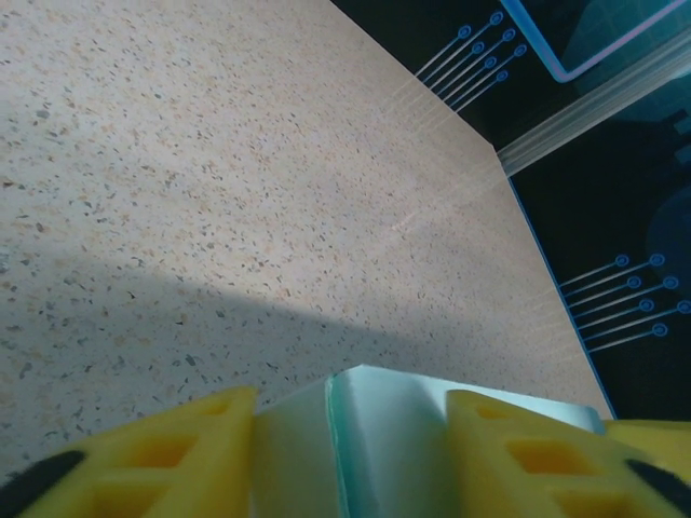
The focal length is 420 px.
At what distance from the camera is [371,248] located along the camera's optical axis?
1.004 feet

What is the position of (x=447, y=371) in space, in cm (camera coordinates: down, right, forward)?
(8.2, 7.4, 30.3)

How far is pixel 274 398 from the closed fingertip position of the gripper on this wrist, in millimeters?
106

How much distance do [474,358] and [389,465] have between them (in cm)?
28.6

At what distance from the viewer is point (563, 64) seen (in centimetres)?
63.0

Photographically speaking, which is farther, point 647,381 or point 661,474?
point 647,381

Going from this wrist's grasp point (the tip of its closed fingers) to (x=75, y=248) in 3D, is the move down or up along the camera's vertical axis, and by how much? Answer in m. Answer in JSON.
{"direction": "up", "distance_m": 0.038}

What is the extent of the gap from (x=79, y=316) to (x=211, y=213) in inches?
3.26

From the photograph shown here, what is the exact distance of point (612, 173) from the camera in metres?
0.664

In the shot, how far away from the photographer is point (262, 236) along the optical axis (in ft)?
0.757

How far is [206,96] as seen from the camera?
9.89 inches

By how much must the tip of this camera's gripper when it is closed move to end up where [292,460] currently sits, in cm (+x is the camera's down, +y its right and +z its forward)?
(0.5, -1.2, -1.2)

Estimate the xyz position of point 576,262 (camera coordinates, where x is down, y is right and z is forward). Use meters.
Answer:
(0.007, 0.370, 0.670)

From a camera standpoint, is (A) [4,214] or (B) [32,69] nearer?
(A) [4,214]

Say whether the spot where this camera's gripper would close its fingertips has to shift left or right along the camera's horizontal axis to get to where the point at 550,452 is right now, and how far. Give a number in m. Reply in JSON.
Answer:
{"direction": "right", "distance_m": 0.033}

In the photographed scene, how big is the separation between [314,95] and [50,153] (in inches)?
9.04

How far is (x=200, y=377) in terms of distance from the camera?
168 millimetres

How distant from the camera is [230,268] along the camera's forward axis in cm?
20.5

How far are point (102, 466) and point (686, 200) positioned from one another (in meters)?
0.747

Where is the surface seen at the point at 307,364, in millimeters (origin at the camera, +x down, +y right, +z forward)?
(53, -19, 212)

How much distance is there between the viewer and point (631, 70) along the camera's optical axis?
0.652 meters

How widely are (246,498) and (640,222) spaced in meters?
0.711

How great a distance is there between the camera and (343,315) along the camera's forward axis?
24.9 cm

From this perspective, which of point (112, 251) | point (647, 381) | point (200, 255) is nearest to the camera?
point (112, 251)

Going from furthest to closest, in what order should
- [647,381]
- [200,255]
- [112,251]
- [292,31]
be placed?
[647,381]
[292,31]
[200,255]
[112,251]

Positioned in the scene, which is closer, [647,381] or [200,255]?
[200,255]

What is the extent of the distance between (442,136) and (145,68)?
41.9cm
